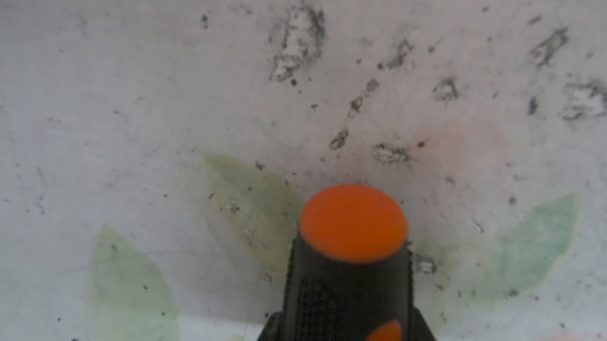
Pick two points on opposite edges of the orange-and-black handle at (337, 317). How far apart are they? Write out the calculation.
Real size ≈ 2.8 cm
Edge pixels: (283, 315), (408, 320)
Size in the image = √((408 − 283)² + (320 − 315)²) = 125 px
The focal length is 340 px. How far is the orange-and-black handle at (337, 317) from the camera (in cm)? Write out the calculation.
Distance from the camera = focal length × real size / size in the image = 340 × 2.8 / 125 = 7.6 cm
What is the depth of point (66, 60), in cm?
8.3
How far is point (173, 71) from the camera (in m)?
0.082
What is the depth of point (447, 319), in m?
0.100
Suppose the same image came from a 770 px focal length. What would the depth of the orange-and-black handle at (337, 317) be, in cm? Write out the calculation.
Distance from the camera = focal length × real size / size in the image = 770 × 2.8 / 125 = 17.2 cm
